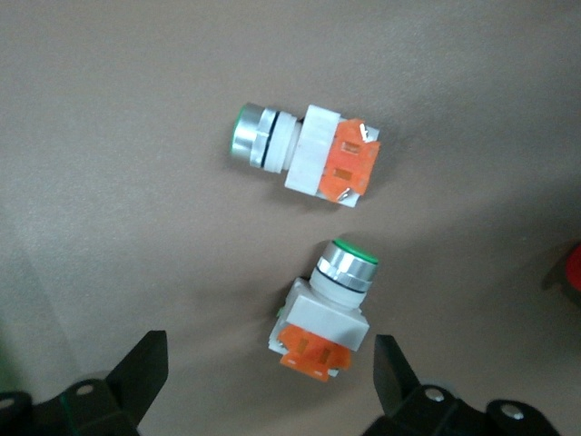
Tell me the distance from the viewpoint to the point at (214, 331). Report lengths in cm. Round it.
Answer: 19 cm
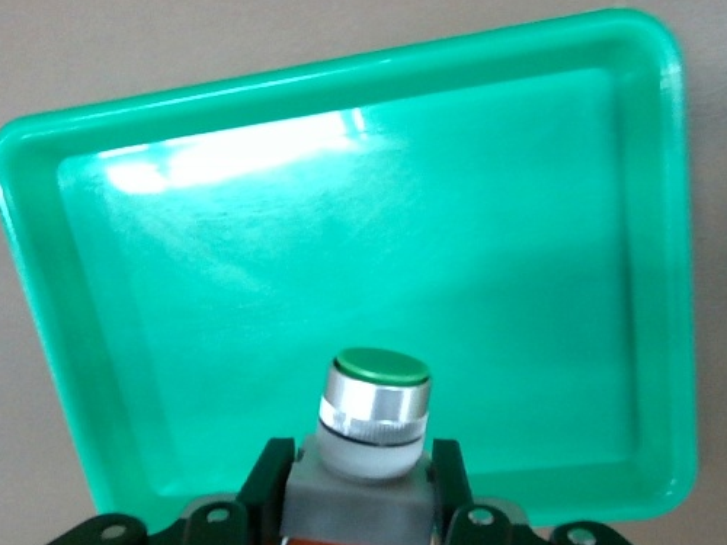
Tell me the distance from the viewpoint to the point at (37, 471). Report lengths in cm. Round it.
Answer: 37 cm
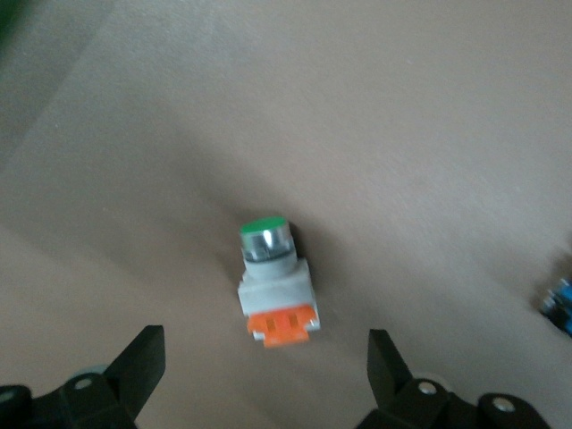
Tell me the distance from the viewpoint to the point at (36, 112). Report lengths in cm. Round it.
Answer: 18 cm
